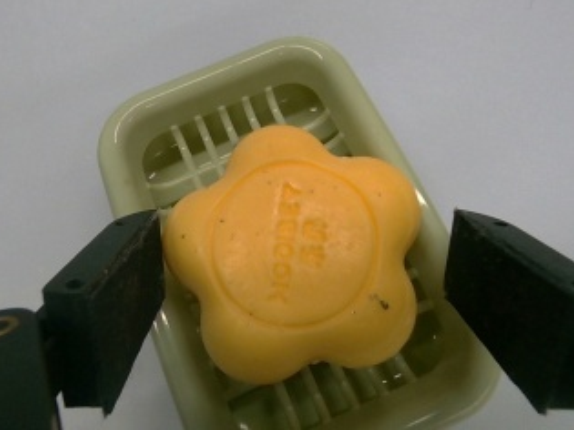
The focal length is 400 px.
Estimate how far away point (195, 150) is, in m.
0.140
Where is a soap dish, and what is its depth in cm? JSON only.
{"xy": [287, 82], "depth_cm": 13.6}
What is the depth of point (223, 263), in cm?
7.6
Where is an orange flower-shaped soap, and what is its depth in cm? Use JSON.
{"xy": [287, 239], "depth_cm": 7.6}
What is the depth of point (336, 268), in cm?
7.4
